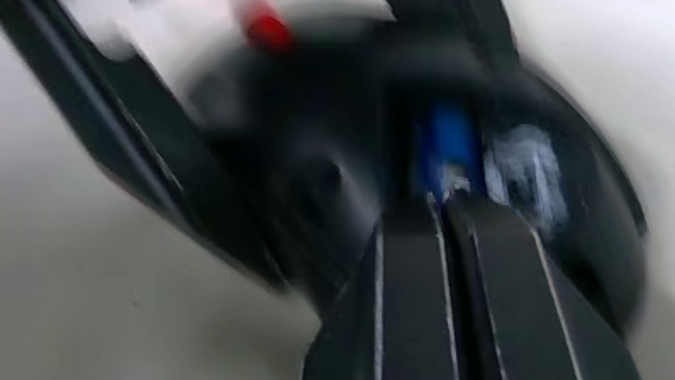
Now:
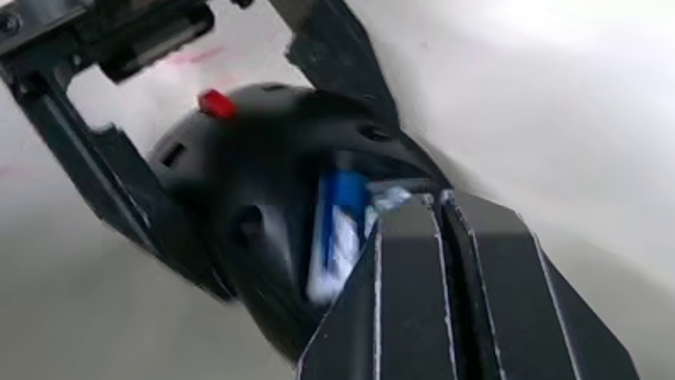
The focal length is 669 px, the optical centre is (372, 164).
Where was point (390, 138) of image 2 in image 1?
[520, 75]
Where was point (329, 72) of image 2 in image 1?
out of view
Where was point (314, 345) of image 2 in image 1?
on the gripper
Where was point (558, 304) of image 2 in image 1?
on the gripper
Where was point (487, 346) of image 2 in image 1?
on the gripper
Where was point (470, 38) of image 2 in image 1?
out of view
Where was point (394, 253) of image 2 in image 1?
on the gripper
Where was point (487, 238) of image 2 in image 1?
on the gripper
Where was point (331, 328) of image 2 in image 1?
on the gripper
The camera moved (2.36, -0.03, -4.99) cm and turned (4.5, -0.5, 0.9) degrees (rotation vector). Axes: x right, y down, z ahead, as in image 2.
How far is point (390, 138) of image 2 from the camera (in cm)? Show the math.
In image 1: (520, 75)
Lens distortion: small
Without the rotation = (520, 75) rotated by (-4.5, 0.5, -0.9) degrees = (524, 126)
Shift in x = 524 − 390 = 134 px
Pixels from centre = 524 − 372 = 152 px
Depth = (focal length × move right − pixels from centre × move ahead) ÷ shift = (669 × 2.36 − 152 × (-4.99)) ÷ 134 = (1578.84 − (-758.48)) ÷ 134 = 2337.32 ÷ 134 = 17.4 cm
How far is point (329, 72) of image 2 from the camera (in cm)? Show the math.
In image 1: out of view, so can't triangulate
Estimated depth ≈ 20.0 cm
